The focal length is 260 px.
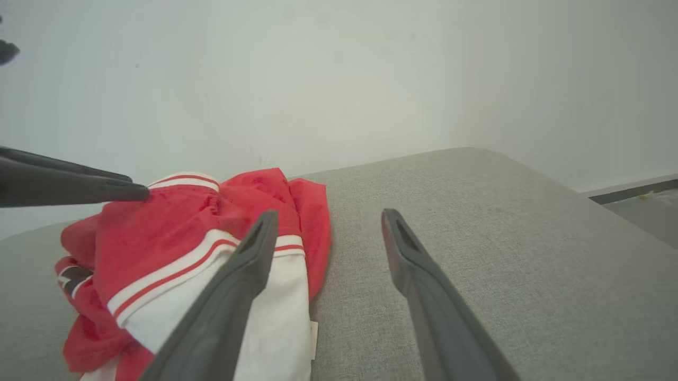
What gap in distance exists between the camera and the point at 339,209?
0.337 metres

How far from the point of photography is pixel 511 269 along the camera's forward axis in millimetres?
222

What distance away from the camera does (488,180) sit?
14.05 inches

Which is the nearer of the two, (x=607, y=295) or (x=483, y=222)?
(x=607, y=295)

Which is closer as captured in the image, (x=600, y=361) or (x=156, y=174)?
(x=600, y=361)

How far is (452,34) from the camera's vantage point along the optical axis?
52.7 centimetres

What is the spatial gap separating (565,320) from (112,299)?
0.294 metres

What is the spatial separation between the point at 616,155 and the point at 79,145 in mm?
1372

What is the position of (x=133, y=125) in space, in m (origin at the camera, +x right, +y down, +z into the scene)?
(-0.461, -0.189, 0.562)

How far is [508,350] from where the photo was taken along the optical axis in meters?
0.171

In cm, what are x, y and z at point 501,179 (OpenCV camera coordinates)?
(22.6, -4.3, 35.7)

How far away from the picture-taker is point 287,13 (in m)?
0.492

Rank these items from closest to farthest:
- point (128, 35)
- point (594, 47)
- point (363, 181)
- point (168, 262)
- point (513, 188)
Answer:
1. point (168, 262)
2. point (513, 188)
3. point (363, 181)
4. point (128, 35)
5. point (594, 47)

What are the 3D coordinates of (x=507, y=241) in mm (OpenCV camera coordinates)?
(163, 30, 250)

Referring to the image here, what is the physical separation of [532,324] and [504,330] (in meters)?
0.022

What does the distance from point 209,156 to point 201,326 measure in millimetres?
633

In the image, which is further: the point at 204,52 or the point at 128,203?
the point at 204,52

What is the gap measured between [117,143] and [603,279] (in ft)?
2.773

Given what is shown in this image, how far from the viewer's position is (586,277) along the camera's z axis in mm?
204

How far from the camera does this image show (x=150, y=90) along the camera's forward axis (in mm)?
533

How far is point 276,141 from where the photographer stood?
0.605m

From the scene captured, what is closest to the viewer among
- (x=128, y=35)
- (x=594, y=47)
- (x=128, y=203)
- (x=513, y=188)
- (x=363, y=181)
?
(x=128, y=203)

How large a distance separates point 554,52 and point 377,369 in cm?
74.4
